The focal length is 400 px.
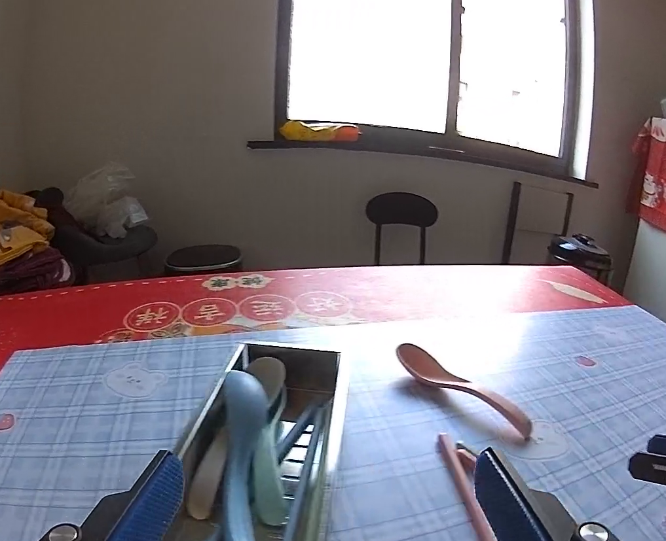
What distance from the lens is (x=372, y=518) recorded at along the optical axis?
0.208 metres

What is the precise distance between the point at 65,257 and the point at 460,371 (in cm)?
92.9

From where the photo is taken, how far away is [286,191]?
4.292ft

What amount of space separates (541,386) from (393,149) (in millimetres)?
1139

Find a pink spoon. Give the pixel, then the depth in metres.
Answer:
(461, 387), 0.321 metres

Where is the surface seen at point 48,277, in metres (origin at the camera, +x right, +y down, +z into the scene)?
(-0.579, -0.011, 0.680)

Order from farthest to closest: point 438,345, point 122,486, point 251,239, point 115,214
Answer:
point 251,239 → point 115,214 → point 438,345 → point 122,486

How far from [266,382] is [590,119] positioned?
194.2 centimetres

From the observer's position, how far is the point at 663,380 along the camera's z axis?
14.25 inches

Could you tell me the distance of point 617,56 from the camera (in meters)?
1.420

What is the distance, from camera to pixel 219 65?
3.741 feet

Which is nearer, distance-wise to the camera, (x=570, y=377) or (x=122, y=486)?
(x=122, y=486)

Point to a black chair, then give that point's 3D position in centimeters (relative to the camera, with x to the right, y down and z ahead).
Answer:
(400, 220), at (22.6, -17.1, 134.9)

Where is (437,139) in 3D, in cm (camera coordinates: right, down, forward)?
(41.0, -53.0, 151.2)

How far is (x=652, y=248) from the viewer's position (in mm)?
1493

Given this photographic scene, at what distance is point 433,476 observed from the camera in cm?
24.2

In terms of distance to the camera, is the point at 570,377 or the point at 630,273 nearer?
the point at 570,377

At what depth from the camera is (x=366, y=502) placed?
0.725 feet

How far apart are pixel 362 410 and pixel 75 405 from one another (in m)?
0.253

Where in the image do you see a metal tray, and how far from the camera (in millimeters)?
[333, 423], 238 millimeters

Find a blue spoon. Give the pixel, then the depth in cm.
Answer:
(240, 430), 23.5 cm
